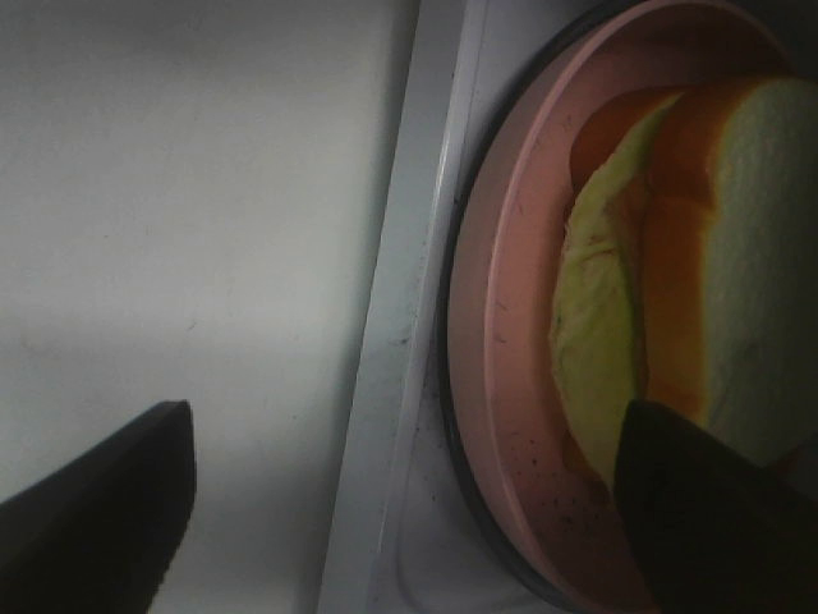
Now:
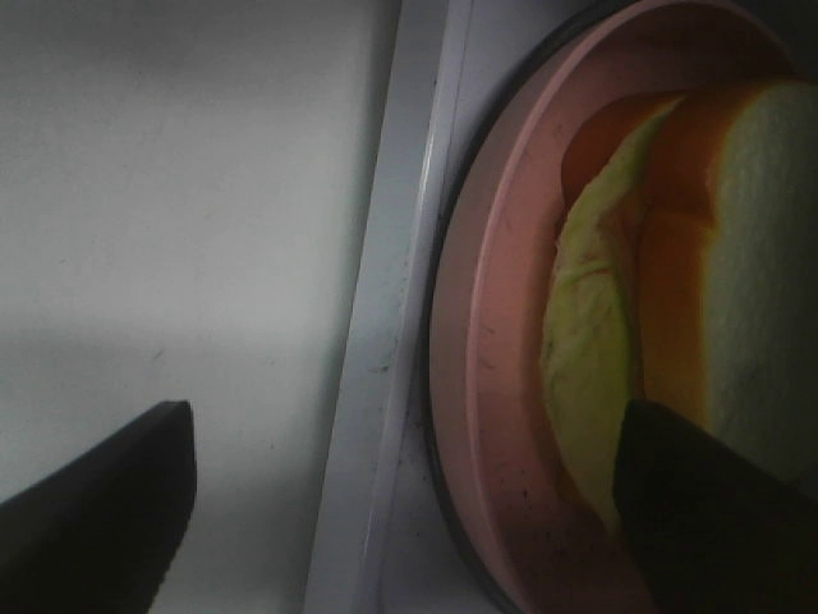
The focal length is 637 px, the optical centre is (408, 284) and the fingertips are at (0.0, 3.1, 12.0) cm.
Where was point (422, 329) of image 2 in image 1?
[440, 305]
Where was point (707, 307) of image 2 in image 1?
[706, 285]
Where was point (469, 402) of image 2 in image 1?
[486, 377]
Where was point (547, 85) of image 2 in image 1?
[560, 76]
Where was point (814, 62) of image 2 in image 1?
[811, 62]
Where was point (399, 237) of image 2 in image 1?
[418, 218]
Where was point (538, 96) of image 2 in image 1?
[551, 86]
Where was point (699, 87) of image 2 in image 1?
[699, 83]
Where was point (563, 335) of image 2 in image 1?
[571, 311]
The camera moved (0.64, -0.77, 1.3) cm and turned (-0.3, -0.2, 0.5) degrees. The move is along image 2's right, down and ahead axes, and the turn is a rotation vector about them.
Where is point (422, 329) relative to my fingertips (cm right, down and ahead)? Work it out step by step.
Same point in image 1: (440, 305)
Lens distortion: small
Corrected for the turn = (440, 305) rotated by (0.3, 0.2, -0.5) degrees = (442, 301)
Shift in y = 301 - 329 = -28 px
Pixels from centre = 301 - 284 = 17 px
Depth = (focal length * move down - pixels from centre * move ahead) / shift = (637 * (-0.77) - 17 * 1.3) / (-28) = (-490.49 - 22.1) / (-28) = -512.59 / (-28) = 18.3 cm
Right of the camera = (x - centre x) * depth / focal length = (422 - 408) * 18.3 / 637 = 0.4 cm
Down from the camera = (y - centre y) * depth / focal length = (329 - 284) * 18.3 / 637 = 1.3 cm
Offset = (right, down, depth) - fingertips = (0.4, 1.3, 18.3) - (0.0, 3.1, 12.0) = (0.4, -1.8, 6.3) cm
Would the fingertips close on that exact spot? no
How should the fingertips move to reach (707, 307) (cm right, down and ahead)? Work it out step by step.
Same point in image 1: (706, 285)
Lens distortion: small
Corrected for the turn = (706, 285) rotated by (0.3, 0.2, -0.5) degrees = (709, 279)
Shift in y = 279 - 307 = -28 px
Pixels from centre = 279 - 284 = -5 px
Depth = (focal length * move down - pixels from centre * move ahead) / shift = (637 * (-0.77) - (-5) * 1.3) / (-28) = (-490.49 - (-6.5)) / (-28) = -483.99 / (-28) = 17.3 cm
Right of the camera = (x - centre x) * depth / focal length = (707 - 408) * 17.3 / 637 = 8.1 cm
Down from the camera = (y - centre y) * depth / focal length = (307 - 284) * 17.3 / 637 = 0.6 cm
Offset = (right, down, depth) - fingertips = (8.1, 0.6, 17.3) - (0.0, 3.1, 12.0) = (8.1, -2.5, 5.3) cm
Would the fingertips close on that exact spot? no
